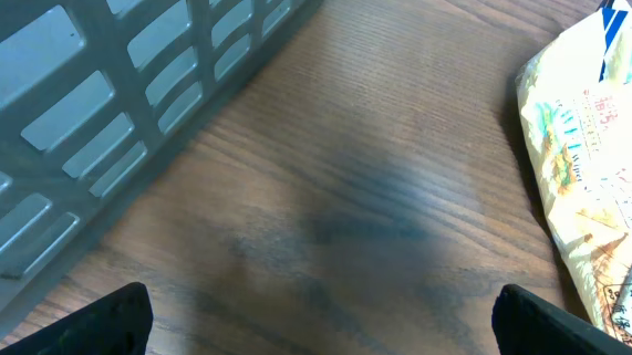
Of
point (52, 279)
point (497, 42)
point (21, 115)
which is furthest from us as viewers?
point (497, 42)

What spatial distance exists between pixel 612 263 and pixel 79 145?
0.702 ft

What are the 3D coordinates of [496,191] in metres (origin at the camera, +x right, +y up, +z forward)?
(0.108, -0.009, 0.213)

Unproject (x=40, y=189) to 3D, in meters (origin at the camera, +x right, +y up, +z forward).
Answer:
(-0.083, -0.004, 0.108)

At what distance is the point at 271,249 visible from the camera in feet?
0.61

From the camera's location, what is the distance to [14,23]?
7.7 centimetres

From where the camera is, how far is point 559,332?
68 mm

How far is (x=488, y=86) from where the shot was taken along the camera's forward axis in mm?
245

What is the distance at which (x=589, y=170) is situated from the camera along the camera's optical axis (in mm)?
170

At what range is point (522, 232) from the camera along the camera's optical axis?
0.671 ft

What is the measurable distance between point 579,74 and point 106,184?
0.792ft

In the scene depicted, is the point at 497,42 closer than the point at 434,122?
No

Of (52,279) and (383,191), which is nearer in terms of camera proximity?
(52,279)

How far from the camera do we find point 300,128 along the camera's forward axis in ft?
0.71

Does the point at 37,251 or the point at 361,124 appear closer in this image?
the point at 37,251

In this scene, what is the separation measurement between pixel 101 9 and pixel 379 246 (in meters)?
0.16

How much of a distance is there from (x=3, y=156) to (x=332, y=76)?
0.586 feet

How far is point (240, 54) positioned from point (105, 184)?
0.276 ft

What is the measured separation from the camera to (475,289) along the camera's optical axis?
7.44 inches

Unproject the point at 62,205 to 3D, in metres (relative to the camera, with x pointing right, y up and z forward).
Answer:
(-0.086, -0.009, 0.122)

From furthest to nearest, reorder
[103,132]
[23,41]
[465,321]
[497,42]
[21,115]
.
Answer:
[497,42] > [23,41] > [465,321] > [103,132] > [21,115]

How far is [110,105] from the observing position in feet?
0.37
